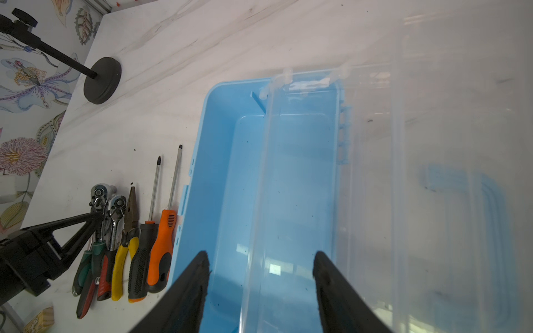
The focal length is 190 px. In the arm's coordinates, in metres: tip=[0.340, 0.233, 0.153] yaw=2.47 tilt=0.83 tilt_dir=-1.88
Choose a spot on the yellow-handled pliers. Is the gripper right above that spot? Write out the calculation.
Yellow-handled pliers: pixel (130, 231)
Where the gripper would land: (300, 237)
Offset right in the image ≈ -0.273 m
Offset up in the image ≈ 0.003 m
Image right, in the arm's axes = (cos(yaw), sin(yaw)) = (cos(2.47), sin(2.47)) = (-0.783, 0.622)
Image up, in the arm's axes = (-sin(yaw), cos(yaw)) = (-0.622, -0.783)
Move = offset right × image right + offset up × image up = -0.273 × (-0.783, 0.622) + 0.003 × (-0.622, -0.783) = (0.212, -0.172) m
Target = tip + move = (0.340, 0.233) + (0.212, -0.172) = (0.552, 0.061) m
Length of the move = √(0.212² + (-0.172)²) = 0.273 m
Lined up (within 0.02 m)? 0.273 ≥ 0.02, so no
